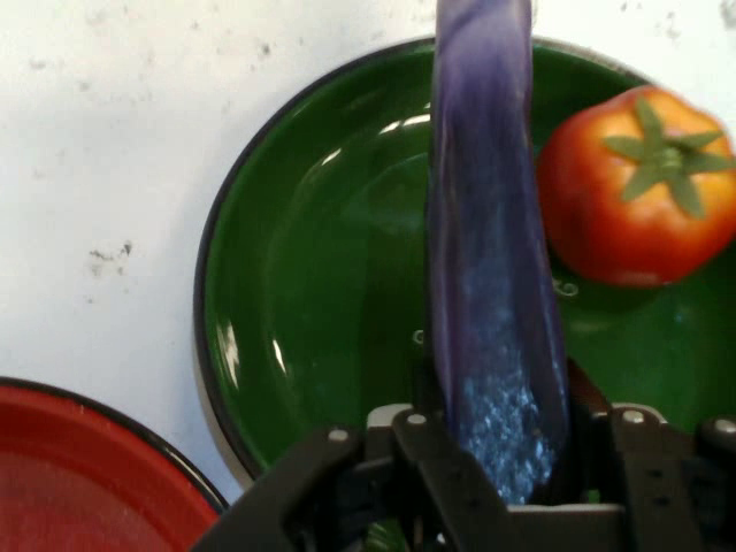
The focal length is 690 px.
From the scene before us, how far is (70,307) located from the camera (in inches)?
11.16

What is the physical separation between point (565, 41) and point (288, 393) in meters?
0.215

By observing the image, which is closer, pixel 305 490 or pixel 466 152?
pixel 305 490

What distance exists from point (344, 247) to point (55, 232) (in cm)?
12.1

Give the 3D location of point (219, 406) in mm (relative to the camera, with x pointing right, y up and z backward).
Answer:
(-52, -45, -241)

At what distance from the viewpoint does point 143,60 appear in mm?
327

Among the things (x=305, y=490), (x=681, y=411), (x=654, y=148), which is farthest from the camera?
(x=681, y=411)

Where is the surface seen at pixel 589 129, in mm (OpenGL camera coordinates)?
(80, 53, -253)

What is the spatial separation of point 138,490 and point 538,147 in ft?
0.684

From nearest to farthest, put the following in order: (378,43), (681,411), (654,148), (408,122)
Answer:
(654,148)
(681,411)
(408,122)
(378,43)

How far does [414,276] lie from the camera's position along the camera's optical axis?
289 millimetres

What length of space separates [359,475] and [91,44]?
279 mm

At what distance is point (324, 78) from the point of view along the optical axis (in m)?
0.284

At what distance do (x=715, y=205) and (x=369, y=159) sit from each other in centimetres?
13.6

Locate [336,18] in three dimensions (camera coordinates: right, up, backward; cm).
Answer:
(-1.6, 12.5, -33.9)

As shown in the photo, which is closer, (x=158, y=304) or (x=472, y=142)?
(x=472, y=142)

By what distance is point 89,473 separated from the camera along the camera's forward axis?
0.800 ft

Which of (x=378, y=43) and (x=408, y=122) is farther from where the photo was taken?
(x=378, y=43)

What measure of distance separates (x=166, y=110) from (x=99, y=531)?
0.180 metres

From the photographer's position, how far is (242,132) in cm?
31.5

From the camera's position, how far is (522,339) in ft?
0.536

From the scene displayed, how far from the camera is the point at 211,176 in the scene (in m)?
0.307

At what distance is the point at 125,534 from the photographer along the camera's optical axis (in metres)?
0.245
